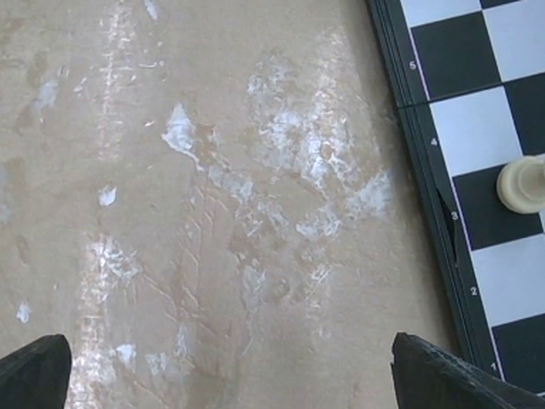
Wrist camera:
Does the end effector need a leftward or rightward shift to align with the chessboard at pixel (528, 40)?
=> right
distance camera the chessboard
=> 25.8cm
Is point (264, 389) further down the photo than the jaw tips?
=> yes
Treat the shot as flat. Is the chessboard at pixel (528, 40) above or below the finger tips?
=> above
